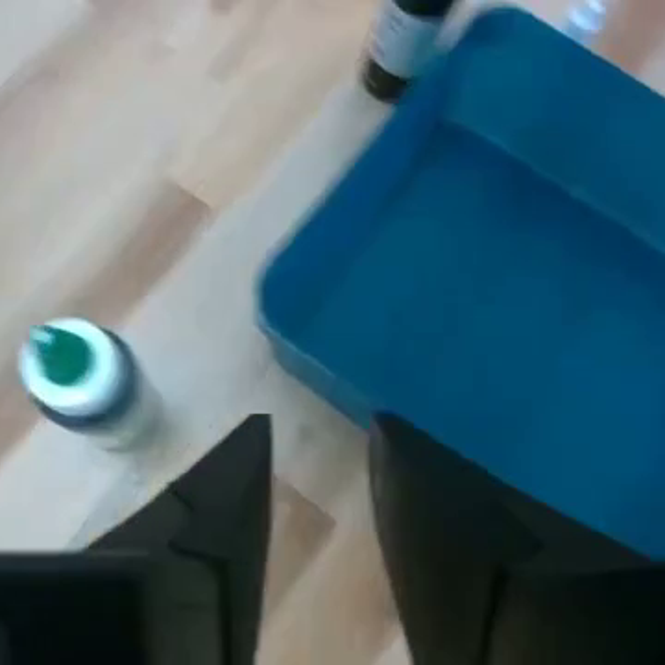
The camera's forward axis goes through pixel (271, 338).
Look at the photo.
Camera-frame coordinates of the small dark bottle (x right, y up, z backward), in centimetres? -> (5.7, 13.9, -29.2)
